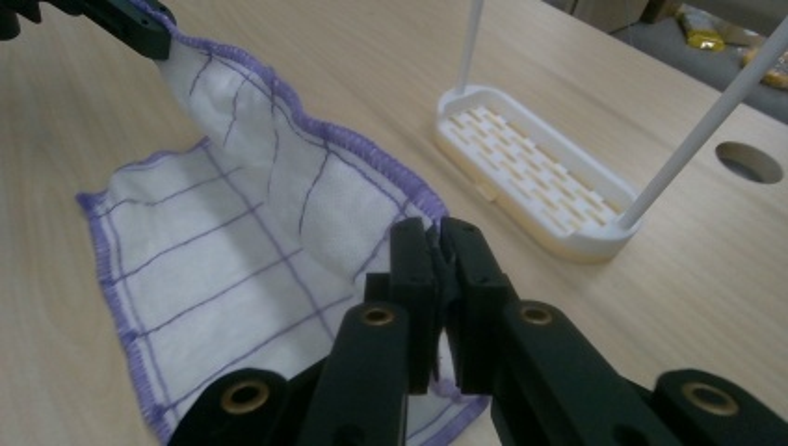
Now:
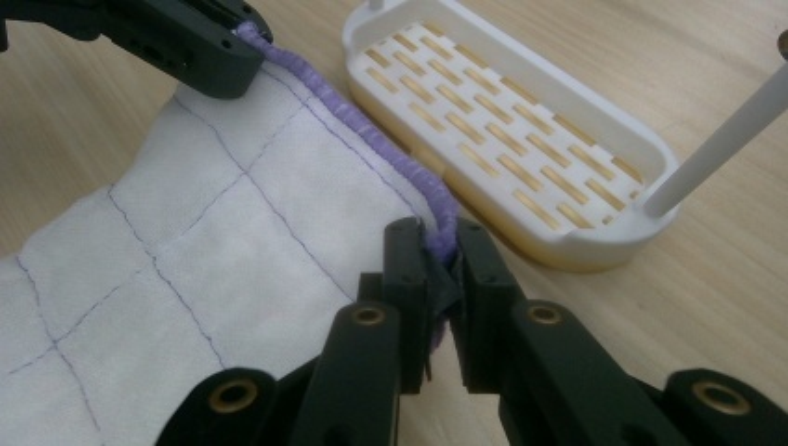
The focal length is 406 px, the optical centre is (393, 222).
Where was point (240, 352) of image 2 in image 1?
[380, 270]
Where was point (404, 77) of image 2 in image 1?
[473, 136]
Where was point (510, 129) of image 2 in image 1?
[539, 175]
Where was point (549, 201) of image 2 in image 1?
[562, 218]
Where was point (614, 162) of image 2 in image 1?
[603, 202]
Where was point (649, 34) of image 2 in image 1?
[632, 133]
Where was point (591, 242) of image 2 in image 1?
[587, 238]
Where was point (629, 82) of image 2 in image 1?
[616, 160]
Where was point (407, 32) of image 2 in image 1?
[475, 110]
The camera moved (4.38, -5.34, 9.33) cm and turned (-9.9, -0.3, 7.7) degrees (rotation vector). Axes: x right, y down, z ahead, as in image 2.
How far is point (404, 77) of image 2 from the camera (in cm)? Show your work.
In image 1: (473, 136)
Lens distortion: small
Corrected for the turn = (473, 136) rotated by (9.9, 0.3, -7.7) degrees = (462, 48)
Shift in x = 462 - 404 = 58 px
Pixels from centre = 462 - 393 = 69 px
Depth = (focal length * move right - pixels from centre * move ahead) / shift = (406 * 4.38 - 69 * 9.33) / 58 = (1778.28 - 643.77) / 58 = 1134.51 / 58 = 19.6 cm
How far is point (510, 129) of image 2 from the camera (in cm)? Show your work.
In image 1: (539, 175)
Lens distortion: small
Corrected for the turn = (539, 175) rotated by (9.9, 0.3, -7.7) degrees = (535, 81)
Shift in y = 81 - 129 = -48 px
Pixels from centre = 81 - 222 = -141 px
Depth = (focal length * move down - pixels from centre * move ahead) / shift = (406 * (-5.34) - (-141) * 9.33) / (-48) = (-2168.04 - (-1315.53)) / (-48) = -852.51 / (-48) = 17.8 cm
